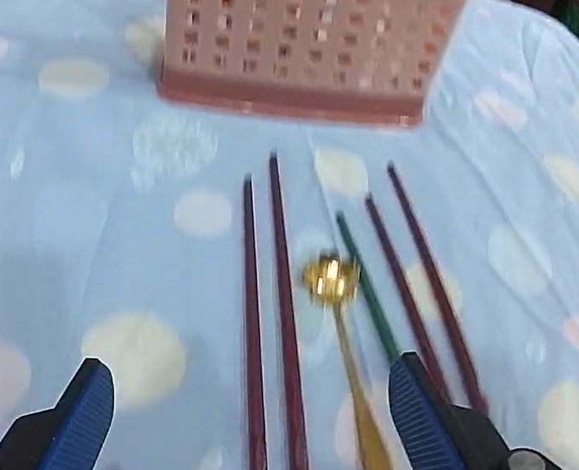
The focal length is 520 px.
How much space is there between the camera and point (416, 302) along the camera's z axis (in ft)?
0.864

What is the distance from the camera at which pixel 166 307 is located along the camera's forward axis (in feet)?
0.777

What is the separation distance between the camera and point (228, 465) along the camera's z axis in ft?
0.648

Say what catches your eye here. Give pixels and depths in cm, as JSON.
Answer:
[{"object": "gold spoon", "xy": [353, 366], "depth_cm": 23.6}, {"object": "green chopstick", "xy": [372, 301], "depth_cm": 25.7}, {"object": "pink utensil basket", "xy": [306, 15], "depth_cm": 28.3}]

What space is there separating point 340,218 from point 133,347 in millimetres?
133

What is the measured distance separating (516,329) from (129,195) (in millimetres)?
223

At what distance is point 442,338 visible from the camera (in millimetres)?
253

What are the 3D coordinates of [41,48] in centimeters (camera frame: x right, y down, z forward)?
(-18.2, -13.9, 33.8)

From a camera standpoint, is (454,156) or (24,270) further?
(454,156)

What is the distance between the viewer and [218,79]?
315 mm

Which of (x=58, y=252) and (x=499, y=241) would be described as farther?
(x=499, y=241)

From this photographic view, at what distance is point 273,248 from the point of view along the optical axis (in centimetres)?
26.8

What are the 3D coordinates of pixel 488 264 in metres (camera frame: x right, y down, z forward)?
(0.116, 0.017, 0.288)

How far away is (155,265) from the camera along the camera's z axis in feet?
0.816

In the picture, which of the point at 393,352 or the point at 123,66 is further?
the point at 123,66

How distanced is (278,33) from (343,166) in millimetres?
89

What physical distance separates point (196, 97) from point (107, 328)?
0.549ft

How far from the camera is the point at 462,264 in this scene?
285 mm
